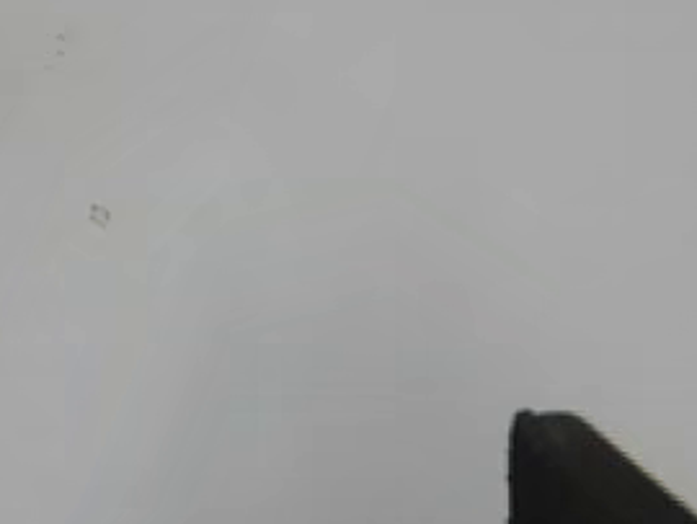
| farther from lens, the spot at pixel x=316, y=156 or the spot at pixel x=473, y=507 | spot at pixel x=316, y=156 |
| viewer distance to the spot at pixel x=561, y=272 (inches) | 17.5 |
| the spot at pixel x=58, y=249 range from camera (inches) | 16.3 |
| distance from camera to the spot at pixel x=404, y=223 (inches) | 17.5 |
| the spot at pixel x=318, y=107 camera range (inches) | 18.6 |
| the spot at pixel x=58, y=249 / the spot at pixel x=316, y=156 distance (inches) | 4.0 |
| distance camera to the spot at pixel x=78, y=362 (inches) | 15.3 |
| line length the spot at pixel x=318, y=107 to the spot at pixel x=473, y=507 (inches) | 6.5 |
